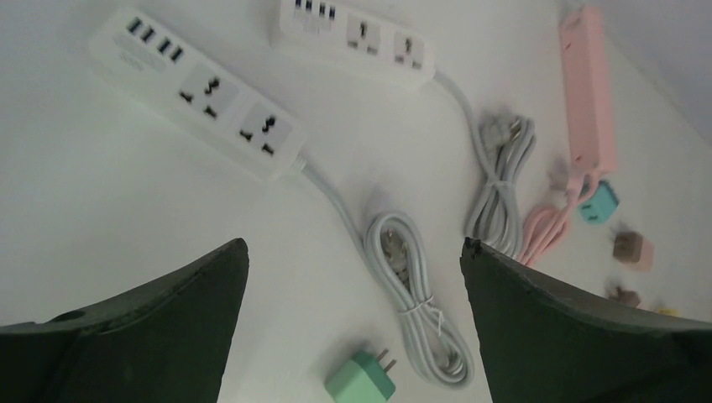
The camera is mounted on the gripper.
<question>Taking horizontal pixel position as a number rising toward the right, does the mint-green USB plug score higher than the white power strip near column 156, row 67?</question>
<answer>yes</answer>
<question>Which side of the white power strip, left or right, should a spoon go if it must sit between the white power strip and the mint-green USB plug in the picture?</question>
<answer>right</answer>
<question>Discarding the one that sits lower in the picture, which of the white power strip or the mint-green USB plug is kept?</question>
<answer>the white power strip</answer>
